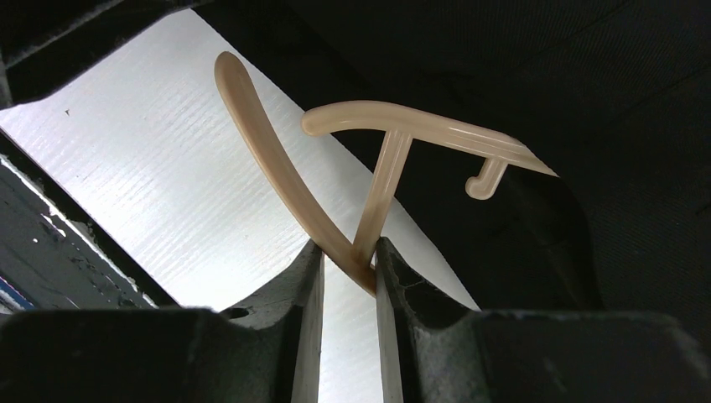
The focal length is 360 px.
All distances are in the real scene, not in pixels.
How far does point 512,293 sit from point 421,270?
43mm

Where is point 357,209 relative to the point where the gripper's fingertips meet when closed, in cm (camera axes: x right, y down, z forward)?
(0.3, -1.4, 2.0)

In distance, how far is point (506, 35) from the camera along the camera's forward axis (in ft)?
0.406

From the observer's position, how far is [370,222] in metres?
0.133

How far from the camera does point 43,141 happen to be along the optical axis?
171mm

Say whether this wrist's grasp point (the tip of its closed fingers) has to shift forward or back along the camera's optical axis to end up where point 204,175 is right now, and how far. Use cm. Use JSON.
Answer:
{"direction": "forward", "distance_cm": 2.1}

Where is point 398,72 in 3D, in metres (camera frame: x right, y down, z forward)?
(0.017, -0.050, 0.138)

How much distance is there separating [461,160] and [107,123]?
16.0cm

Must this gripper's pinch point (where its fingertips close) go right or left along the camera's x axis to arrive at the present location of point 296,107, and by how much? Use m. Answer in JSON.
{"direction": "left", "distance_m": 0.023}

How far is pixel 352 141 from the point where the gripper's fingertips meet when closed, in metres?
0.043

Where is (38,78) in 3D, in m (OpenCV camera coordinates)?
(-0.076, -0.030, 0.087)

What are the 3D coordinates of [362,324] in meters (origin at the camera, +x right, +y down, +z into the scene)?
(0.005, 0.063, 0.189)

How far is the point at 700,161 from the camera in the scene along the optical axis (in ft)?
0.422

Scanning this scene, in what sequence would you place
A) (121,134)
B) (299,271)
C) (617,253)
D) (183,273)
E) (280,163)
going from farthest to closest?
1. (183,273)
2. (121,134)
3. (617,253)
4. (280,163)
5. (299,271)

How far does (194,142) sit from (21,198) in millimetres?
99

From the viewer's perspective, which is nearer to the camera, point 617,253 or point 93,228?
point 617,253

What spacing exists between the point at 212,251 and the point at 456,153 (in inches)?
4.99

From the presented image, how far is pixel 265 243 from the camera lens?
17.9 cm

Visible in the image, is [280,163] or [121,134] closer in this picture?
[280,163]

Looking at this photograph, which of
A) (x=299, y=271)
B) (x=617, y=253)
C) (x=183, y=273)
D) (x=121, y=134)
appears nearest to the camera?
(x=299, y=271)

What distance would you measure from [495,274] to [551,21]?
10.5cm

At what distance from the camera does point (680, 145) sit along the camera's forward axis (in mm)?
129

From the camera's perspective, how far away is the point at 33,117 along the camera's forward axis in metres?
0.168

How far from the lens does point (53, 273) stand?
0.635 feet

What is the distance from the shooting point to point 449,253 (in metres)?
0.169

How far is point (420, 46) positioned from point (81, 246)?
0.631 ft

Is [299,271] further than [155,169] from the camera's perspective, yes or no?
No
